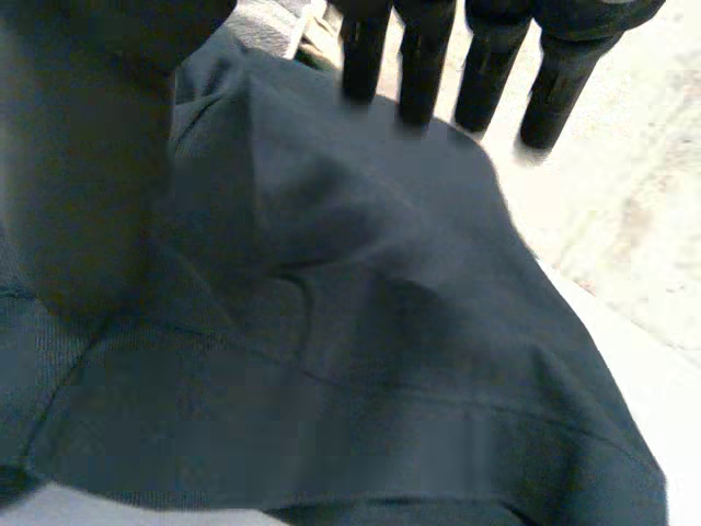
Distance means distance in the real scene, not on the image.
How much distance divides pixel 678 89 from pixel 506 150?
198mm

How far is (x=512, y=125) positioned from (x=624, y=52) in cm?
14.9

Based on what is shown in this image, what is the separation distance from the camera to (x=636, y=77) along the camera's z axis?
1.672 feet

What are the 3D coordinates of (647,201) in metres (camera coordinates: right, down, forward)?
(0.360, -0.070, 0.511)

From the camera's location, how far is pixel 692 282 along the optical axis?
492 millimetres

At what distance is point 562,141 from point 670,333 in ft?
0.879

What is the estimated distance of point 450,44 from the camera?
2.108ft

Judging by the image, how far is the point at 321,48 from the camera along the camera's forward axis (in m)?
0.440

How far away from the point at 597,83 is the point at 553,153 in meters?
0.095

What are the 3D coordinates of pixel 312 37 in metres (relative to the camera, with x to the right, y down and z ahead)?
(-0.034, -0.223, 0.433)

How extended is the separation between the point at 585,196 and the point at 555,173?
48 mm

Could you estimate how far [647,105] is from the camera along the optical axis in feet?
1.656

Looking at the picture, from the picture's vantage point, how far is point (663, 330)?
0.510m

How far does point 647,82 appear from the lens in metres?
0.503

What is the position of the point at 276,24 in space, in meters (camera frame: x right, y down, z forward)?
(-0.065, -0.218, 0.399)

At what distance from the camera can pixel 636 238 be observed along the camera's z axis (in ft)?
1.707

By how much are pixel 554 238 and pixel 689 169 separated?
0.161 meters

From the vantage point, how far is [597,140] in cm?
53.8
